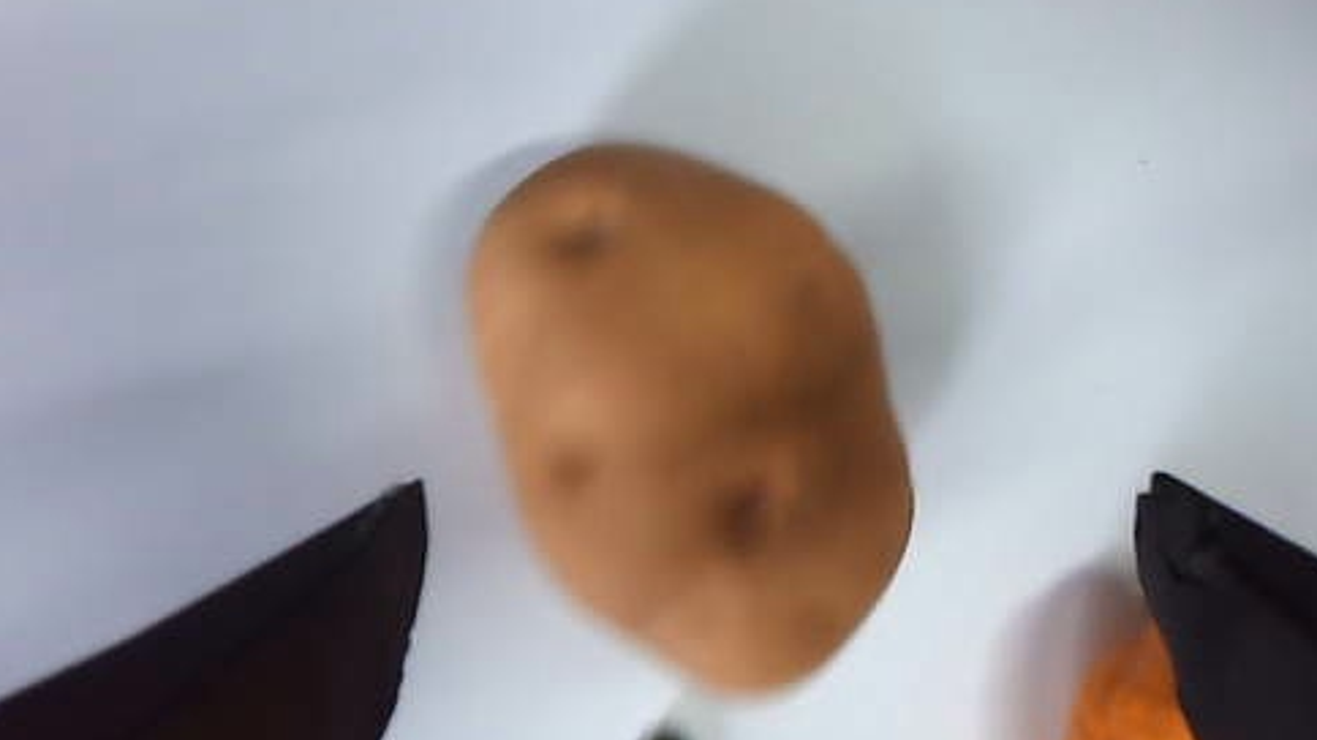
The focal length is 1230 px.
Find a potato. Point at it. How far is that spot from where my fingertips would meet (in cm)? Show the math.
Where the fingertips would meet: at (786, 520), depth ≈ 13.3 cm
Potato: at (678, 352), depth ≈ 18.2 cm
Ahead = object depth − fingertip depth = 18.2 − 13.3 = 4.9 cm
Right of the fingertips ≈ -1.6 cm
Down from the fingertips ≈ -1.5 cm
Straight-line distance = √(ahead² + right² + down²) = √(4.9² + (-1.6)² + (-1.5)²) = 5.4 cm
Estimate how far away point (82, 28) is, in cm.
23.6
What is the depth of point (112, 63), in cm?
23.6
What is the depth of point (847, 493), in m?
0.186
